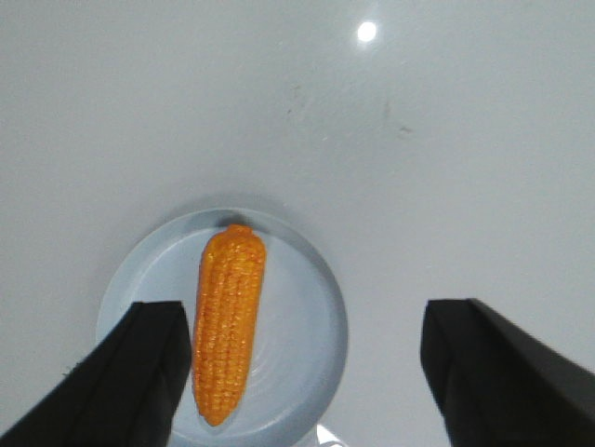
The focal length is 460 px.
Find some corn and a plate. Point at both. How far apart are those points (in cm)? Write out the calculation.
Corn: at (234, 255), depth ≈ 31.5 cm
Plate: at (300, 342), depth ≈ 34.7 cm
Difference across the image ≈ 8.2 cm
Depth difference = 34.7 − 31.5 = 3.2 cm
Straight-line distance = √(difference across the image² + depth difference²) = √(8.2² + 3.2²) = 8.8 cm
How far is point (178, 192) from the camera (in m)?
0.36
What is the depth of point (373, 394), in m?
0.34
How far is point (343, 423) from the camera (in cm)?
34.1
